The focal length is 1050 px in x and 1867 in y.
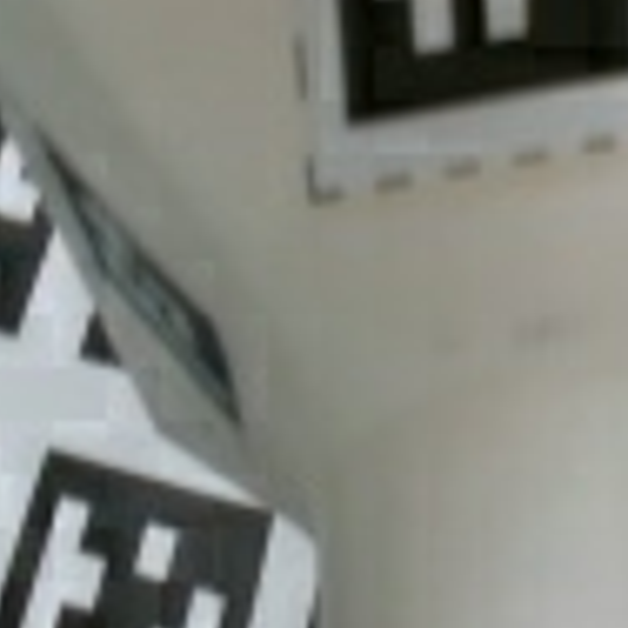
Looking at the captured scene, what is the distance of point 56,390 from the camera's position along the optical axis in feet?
0.77

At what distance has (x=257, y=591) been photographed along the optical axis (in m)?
0.21

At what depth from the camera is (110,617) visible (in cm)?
21.2

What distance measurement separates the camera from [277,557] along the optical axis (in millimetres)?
211

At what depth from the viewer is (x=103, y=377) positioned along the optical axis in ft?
0.76

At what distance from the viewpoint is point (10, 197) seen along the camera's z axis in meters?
0.26

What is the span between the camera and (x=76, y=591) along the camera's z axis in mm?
215

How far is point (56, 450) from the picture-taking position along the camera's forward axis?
228 millimetres

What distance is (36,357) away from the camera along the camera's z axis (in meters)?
0.24
